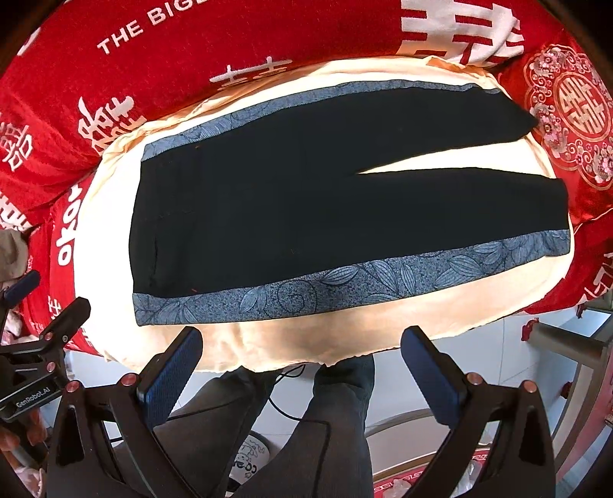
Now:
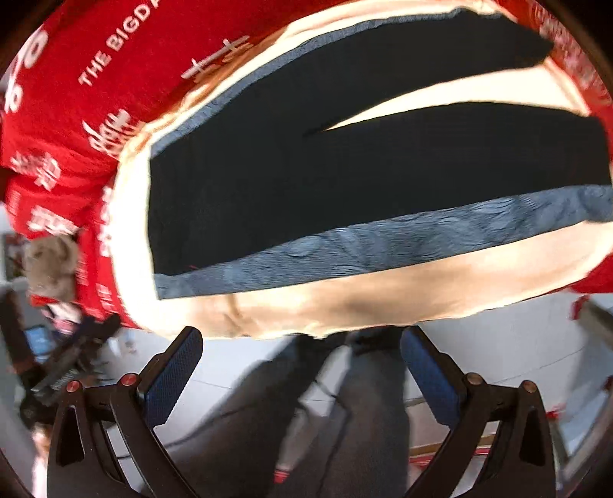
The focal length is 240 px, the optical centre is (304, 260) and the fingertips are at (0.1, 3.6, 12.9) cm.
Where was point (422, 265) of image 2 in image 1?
[436, 293]
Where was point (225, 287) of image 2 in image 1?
[239, 314]
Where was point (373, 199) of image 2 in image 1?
[404, 238]
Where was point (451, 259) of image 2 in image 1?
[456, 287]
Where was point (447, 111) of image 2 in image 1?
[459, 173]
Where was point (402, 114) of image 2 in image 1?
[424, 171]
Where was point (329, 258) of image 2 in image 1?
[364, 287]
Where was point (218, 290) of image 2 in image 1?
[229, 318]
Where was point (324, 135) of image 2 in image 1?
[355, 177]
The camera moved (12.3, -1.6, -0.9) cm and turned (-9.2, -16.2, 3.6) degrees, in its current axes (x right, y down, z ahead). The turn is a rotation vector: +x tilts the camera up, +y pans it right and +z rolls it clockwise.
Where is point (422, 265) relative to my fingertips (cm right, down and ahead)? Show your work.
Match in image 1: (436, 293)
Lens distortion: too large to triangulate
Estimated depth ~ 23.9 cm
Right of the camera ~ 12.9 cm
Down from the camera ~ 0.5 cm
Offset = (right, down, depth) - fingertips = (12.9, 0.5, 23.9) - (0.1, 3.6, 12.9) = (12.8, -3.1, 11.0) cm
Would the fingertips close on that exact spot? no
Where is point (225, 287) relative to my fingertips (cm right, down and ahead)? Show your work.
Match in image 1: (239, 314)
Lens distortion: small
Without the rotation = (239, 314) rotated by (9.2, 16.2, -3.6) degrees = (311, 275)
Disparity in x = 311 - 225 = 86 px
Pixels from centre = 311 - 304 = 7 px
Depth = (focal length * move right - pixels from centre * move ahead) / disparity = (240 * 12.3 - 7 * (-0.9)) / 86 = (2952 - (-6.3)) / 86 = 2958.3 / 86 = 34.4 cm
Right of the camera ~ -11.9 cm
Down from the camera ~ 4.0 cm
Offset = (right, down, depth) - fingertips = (-11.9, 4.0, 34.4) - (0.1, 3.6, 12.9) = (-12.0, 0.4, 21.5) cm
Would the fingertips close on that exact spot? no
